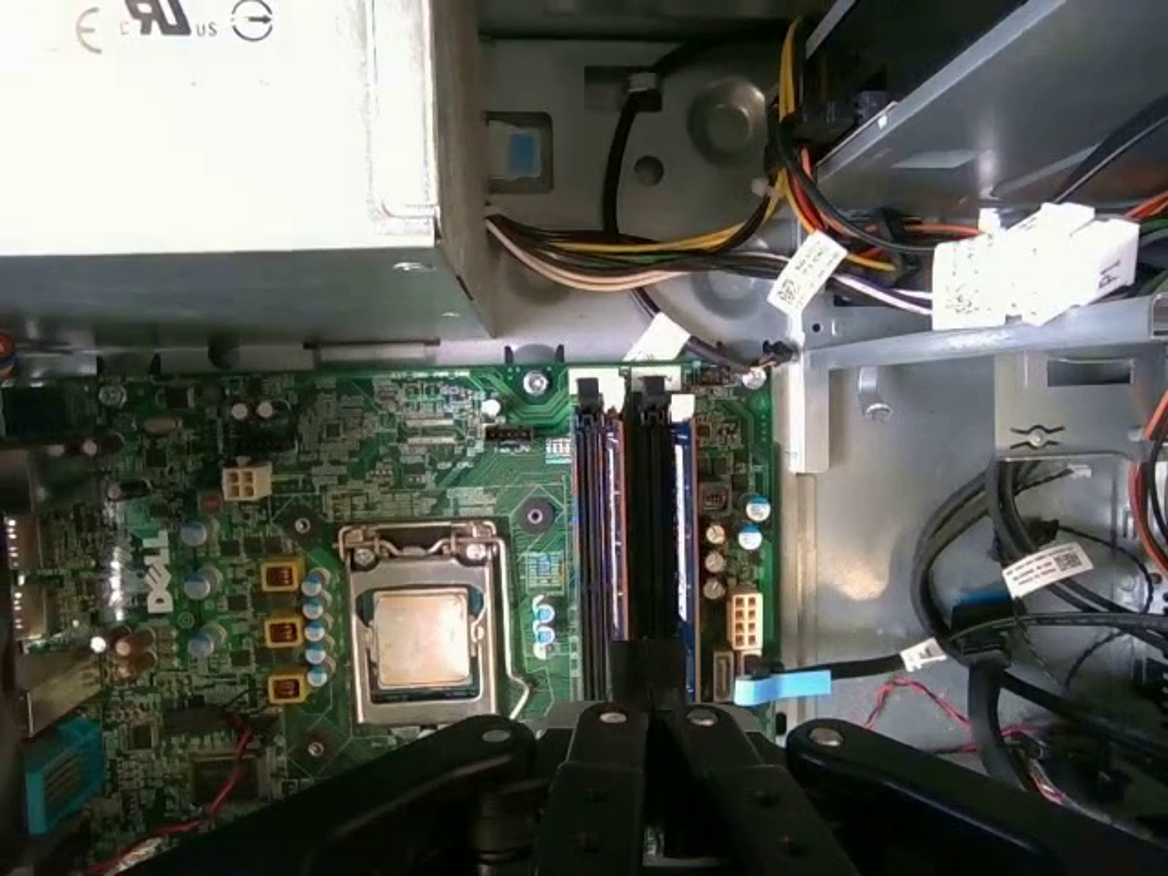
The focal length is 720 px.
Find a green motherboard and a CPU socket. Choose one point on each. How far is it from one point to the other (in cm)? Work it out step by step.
Green motherboard: at (212, 515), depth ≈ 23.0 cm
CPU socket: at (427, 583), depth ≈ 23.3 cm
Difference across the image ≈ 7.2 cm
Depth difference = 23.3 − 23.0 = 0.3 cm
Total distance = √(difference across the image² + depth difference²) = √(7.2² + 0.3²) = 7.2 cm
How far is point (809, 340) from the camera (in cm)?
24.8
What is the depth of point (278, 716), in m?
0.236
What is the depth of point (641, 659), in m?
0.150
